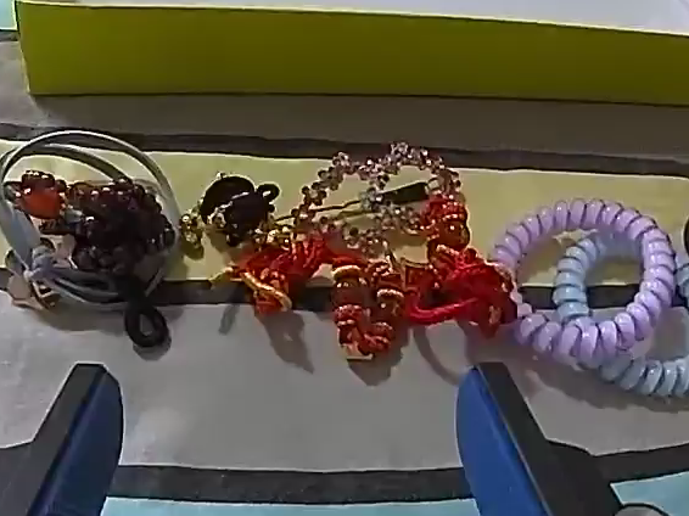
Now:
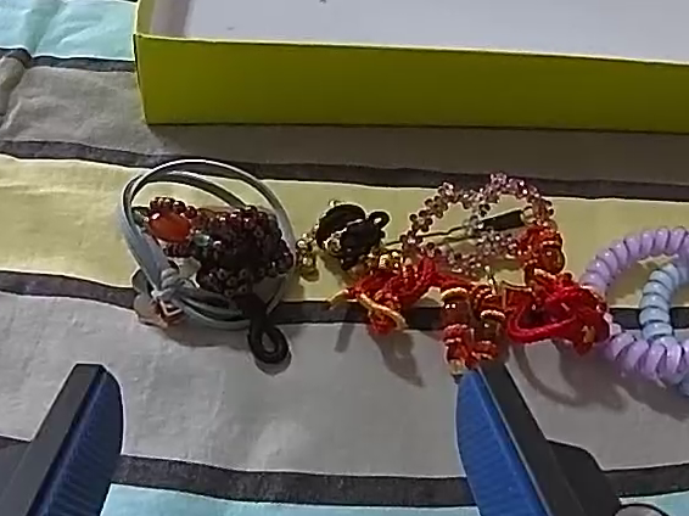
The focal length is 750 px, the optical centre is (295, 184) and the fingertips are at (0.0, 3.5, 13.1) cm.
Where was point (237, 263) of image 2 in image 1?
[112, 241]
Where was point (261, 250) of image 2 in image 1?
[136, 225]
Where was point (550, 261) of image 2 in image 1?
[454, 236]
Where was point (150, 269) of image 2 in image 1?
[21, 248]
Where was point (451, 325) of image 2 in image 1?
[343, 306]
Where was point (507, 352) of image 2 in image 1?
[405, 334]
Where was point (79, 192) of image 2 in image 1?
out of view
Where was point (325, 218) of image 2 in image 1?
[210, 191]
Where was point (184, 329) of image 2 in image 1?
[59, 311]
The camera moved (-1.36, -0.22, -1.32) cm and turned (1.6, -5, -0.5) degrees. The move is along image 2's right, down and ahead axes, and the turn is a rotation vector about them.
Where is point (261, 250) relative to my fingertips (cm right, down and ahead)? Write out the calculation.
Same point in image 1: (136, 225)
Lens distortion: small
Without the rotation = (136, 225) rotated by (-1.6, 5, 0.5) degrees = (203, 244)
Shift in x = 203 − 261 = -58 px
Pixels from centre = 203 − 295 = -92 px
Depth = (focal length × move right − pixels from centre × move ahead) / shift = (750 × (-1.36) − (-92) × (-1.32)) / (-58) = (-1020 − 121.44) / (-58) = -1141.44 / (-58) = 19.7 cm
Right of the camera = (x − centre x) × depth / focal length = (261 − 295) × 19.7 / 750 = -0.9 cm
Down from the camera = (y − centre y) × depth / focal length = (250 − 184) × 19.7 / 750 = 1.7 cm
Offset = (right, down, depth) − fingertips = (-0.9, 1.7, 19.7) − (0.0, 3.5, 13.1) = (-0.9, -1.8, 6.6) cm
If I closed now, would that point be between the fingertips? no
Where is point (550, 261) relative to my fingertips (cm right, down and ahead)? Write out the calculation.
Same point in image 1: (454, 236)
Lens distortion: too large to triangulate
Estimated depth ≈ 19.8 cm
Right of the camera ≈ 7.1 cm
Down from the camera ≈ 2.1 cm
Offset = (right, down, depth) − fingertips = (7.1, 2.1, 19.8) − (0.0, 3.5, 13.1) = (7.1, -1.4, 6.7) cm
If I closed now, would that point be between the fingertips? no
